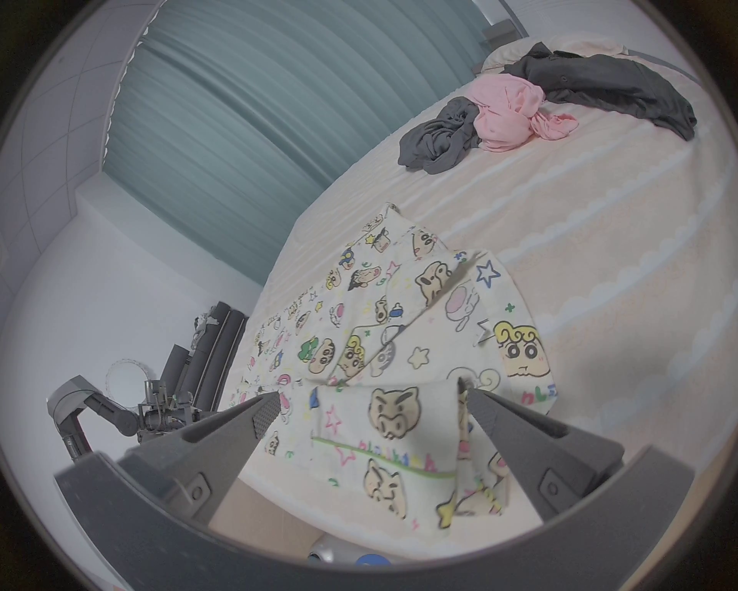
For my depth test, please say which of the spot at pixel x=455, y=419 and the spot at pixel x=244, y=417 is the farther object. the spot at pixel x=455, y=419
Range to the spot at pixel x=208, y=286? roughly 182.9 cm
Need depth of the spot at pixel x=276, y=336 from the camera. roughly 45.1 cm
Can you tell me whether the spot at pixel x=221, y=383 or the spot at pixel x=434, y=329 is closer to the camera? the spot at pixel x=434, y=329
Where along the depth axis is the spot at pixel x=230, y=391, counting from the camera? roughly 51.0 cm
